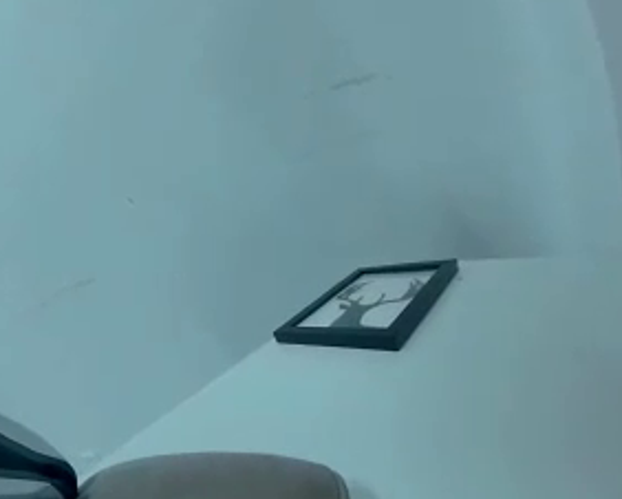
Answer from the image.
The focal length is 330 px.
Question: How far does the camera sit from the surface at 133,206?
Answer: The surface at 133,206 sits 63.0 centimeters from the camera.

Question: Does the surface at 437,411 sit beyond the 30 centimeters mark from the camera?
Answer: No

Question: If you stretched a string from the surface at 444,418 straight to the surface at 245,272, how long would it be?
Answer: Straight-line distance, the surface at 444,418 to the surface at 245,272: 50.8 centimeters.

Question: If you measured straight from the surface at 530,327 to the surface at 133,206 with a ruler, what would you get?
Answer: Between the surface at 530,327 and the surface at 133,206, the distance is 67.5 centimeters.

Question: What's the depth of the surface at 188,199 in this frame?
Answer: The range from the camera to the surface at 188,199 is 62.3 centimeters.

Question: Seen from the camera, which is farther off, the surface at 530,327 or the surface at 73,486?
Answer: Between the surface at 73,486 and the surface at 530,327, the one that lies farther from the camera is the surface at 530,327.

Question: which is deeper the surface at 245,272 or the surface at 444,418
Answer: In terms of distance to the camera, between the surface at 245,272 and the surface at 444,418 the larger belongs to the surface at 245,272.

Question: If I drew a straight line from the surface at 437,411 to the surface at 188,199, how long would it be?
Answer: The vector from the surface at 437,411 to the surface at 188,199 has a length of 57.1 centimeters.

